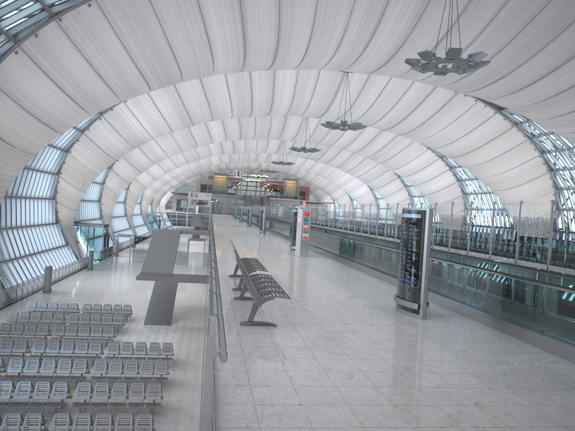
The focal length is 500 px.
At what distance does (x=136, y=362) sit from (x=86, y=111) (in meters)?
18.3

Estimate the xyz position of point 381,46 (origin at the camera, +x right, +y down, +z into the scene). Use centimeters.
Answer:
(578, -1041, 3061)

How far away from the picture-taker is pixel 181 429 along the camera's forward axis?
14797 mm

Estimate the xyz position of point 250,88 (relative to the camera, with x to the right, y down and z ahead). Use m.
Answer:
(-3.37, -11.47, 44.91)

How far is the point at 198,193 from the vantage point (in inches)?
1331

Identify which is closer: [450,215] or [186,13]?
[450,215]

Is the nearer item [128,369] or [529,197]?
[128,369]

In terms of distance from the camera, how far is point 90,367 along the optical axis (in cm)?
1852

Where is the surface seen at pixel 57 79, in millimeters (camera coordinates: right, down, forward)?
(-12273, -7238, 26578)

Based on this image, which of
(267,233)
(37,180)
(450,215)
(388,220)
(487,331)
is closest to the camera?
(487,331)

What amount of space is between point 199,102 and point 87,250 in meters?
19.7

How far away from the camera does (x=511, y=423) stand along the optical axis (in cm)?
421

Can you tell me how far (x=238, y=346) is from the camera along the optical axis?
6033 mm

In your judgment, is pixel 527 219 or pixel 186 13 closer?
pixel 527 219

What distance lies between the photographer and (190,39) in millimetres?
27604

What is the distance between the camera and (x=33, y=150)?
99.2 feet

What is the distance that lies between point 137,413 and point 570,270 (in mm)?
13030

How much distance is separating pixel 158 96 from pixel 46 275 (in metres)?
17.9

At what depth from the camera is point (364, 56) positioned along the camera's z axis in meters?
32.0

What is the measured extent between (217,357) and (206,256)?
159 feet

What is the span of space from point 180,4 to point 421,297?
22.1 meters

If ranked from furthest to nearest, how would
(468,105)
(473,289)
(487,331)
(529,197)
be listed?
(529,197) > (468,105) > (473,289) > (487,331)

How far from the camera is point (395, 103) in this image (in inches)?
1868
